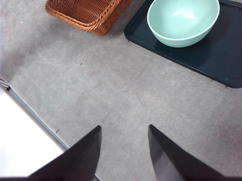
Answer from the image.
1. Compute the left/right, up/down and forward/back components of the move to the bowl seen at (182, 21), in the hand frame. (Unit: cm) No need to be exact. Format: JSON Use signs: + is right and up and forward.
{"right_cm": 12, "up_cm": 8, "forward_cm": 27}
